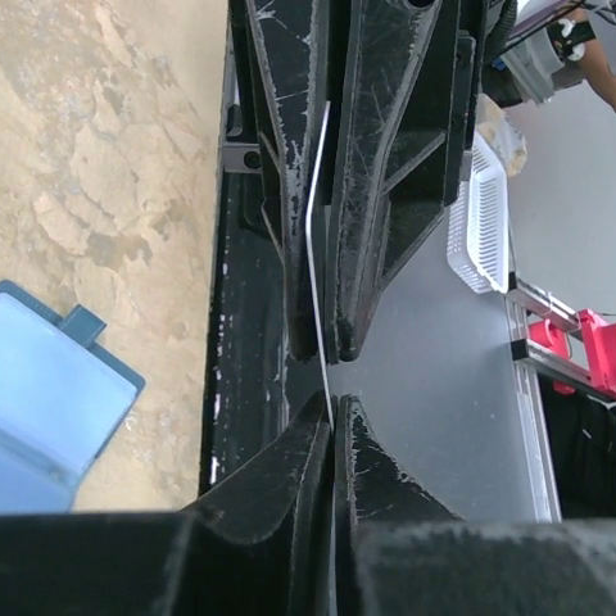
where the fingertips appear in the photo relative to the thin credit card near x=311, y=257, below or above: below
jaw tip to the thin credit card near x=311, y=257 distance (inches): 2
